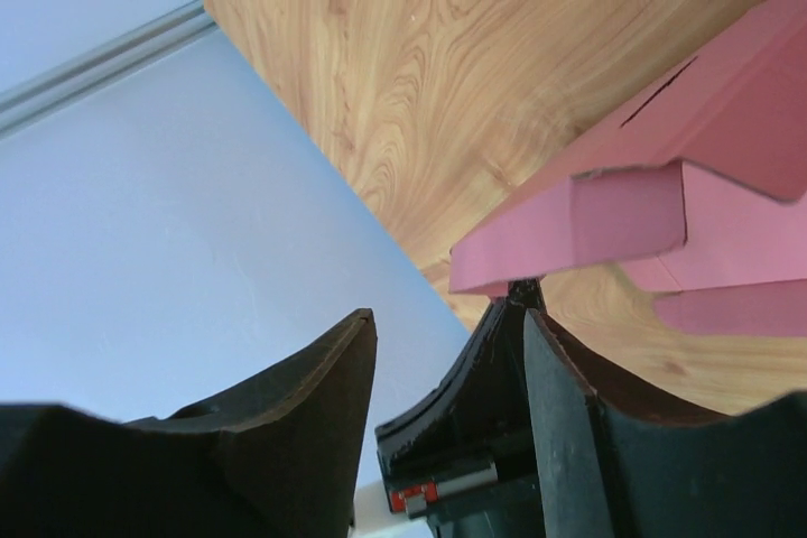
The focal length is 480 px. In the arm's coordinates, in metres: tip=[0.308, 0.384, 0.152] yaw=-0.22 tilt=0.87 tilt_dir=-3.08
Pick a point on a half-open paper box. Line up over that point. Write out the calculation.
Half-open paper box: at (711, 148)
Going straight down, the gripper lands at: (507, 260)
Error right in the image ≈ 0.032 m
Error up in the image ≈ 0.075 m
Image right, in the arm's axes = (cos(yaw), sin(yaw)) = (cos(-0.22), sin(-0.22)) = (0.976, -0.218)
Image up, in the arm's axes = (-sin(yaw), cos(yaw)) = (0.218, 0.976)
Move = error right × image right + error up × image up = 0.032 × (0.976, -0.218) + 0.075 × (0.218, 0.976) = (0.048, 0.066) m
Goal = tip + move = (0.308, 0.384) + (0.048, 0.066) = (0.356, 0.450) m
Length of the move = √(0.048² + 0.066²) = 0.082 m
Lined up to begin with (within 0.02 m)? 0.082 ≥ 0.02, so no
